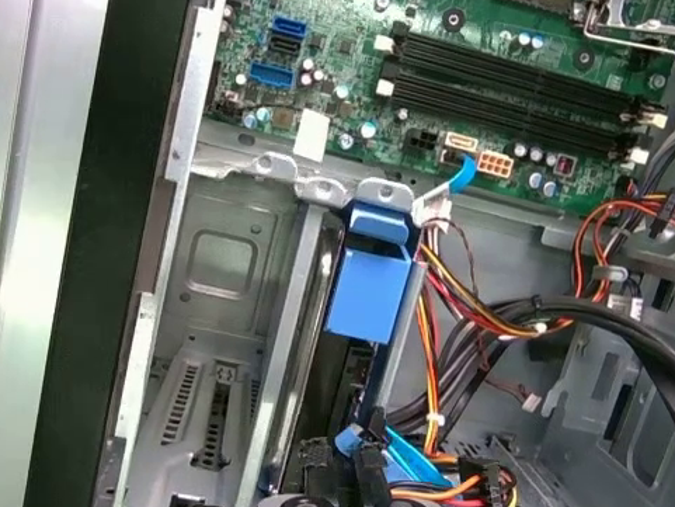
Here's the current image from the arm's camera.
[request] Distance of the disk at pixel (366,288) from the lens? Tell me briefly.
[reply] In this image, the depth of the disk at pixel (366,288) is roughly 172 mm.
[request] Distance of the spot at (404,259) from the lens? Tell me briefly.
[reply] In this image, the depth of the spot at (404,259) is roughly 176 mm.
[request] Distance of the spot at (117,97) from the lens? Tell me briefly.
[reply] In this image, the depth of the spot at (117,97) is roughly 138 mm.
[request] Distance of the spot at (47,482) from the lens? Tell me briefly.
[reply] In this image, the depth of the spot at (47,482) is roughly 152 mm.
